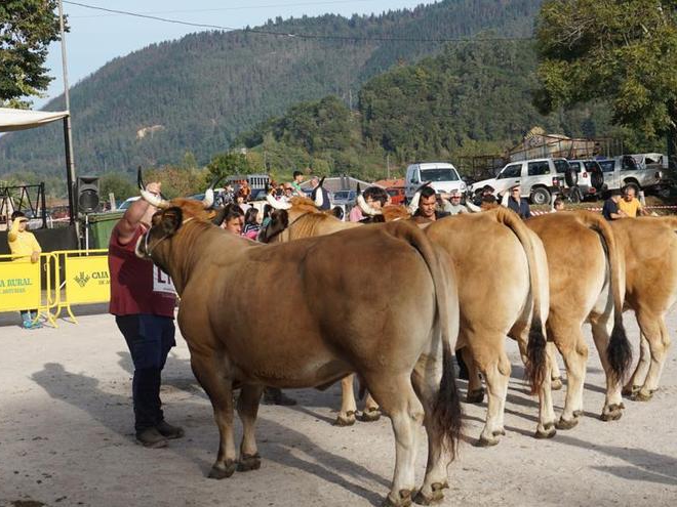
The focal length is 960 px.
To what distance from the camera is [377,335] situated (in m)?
6.17

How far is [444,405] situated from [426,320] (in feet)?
1.92

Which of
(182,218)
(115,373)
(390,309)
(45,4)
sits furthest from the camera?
(45,4)

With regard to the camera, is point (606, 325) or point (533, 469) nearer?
point (533, 469)

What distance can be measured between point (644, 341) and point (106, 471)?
6.29 m

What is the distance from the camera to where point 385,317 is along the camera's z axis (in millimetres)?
6159

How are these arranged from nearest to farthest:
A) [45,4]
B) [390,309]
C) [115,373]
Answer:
[390,309], [115,373], [45,4]

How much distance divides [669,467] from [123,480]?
4042 millimetres

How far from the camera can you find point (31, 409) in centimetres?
996

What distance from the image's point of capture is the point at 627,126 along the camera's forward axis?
132 ft

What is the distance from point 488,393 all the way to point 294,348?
2.31 metres

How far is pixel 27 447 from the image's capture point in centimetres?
831

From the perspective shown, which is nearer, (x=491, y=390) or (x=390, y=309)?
(x=390, y=309)

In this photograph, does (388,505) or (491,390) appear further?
(491,390)

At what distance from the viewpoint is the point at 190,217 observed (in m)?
8.05

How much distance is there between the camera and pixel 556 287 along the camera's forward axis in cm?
871

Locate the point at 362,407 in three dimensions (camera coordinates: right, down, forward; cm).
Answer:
(24, 155, 966)

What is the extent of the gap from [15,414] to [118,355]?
342 centimetres

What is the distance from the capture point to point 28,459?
787 cm

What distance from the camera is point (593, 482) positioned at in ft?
22.1

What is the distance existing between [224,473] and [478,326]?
2439mm

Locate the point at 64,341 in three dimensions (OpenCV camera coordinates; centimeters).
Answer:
(-418, 135, 1473)

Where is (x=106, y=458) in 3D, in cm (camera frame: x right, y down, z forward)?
(-190, 167, 788)
